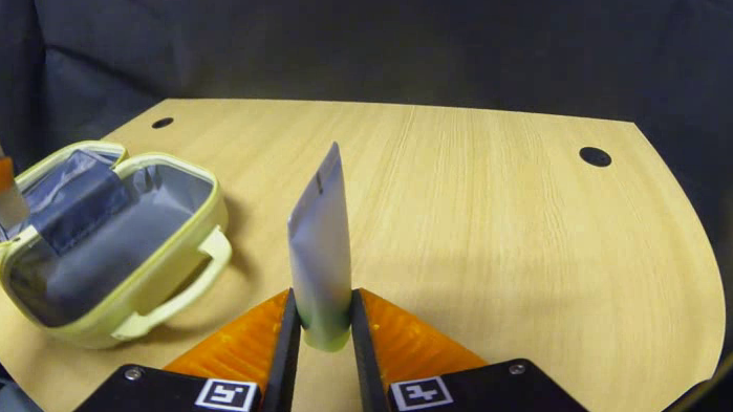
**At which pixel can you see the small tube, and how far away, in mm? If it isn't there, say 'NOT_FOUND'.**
(321, 234), 115 mm

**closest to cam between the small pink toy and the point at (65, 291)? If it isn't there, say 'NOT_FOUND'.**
NOT_FOUND

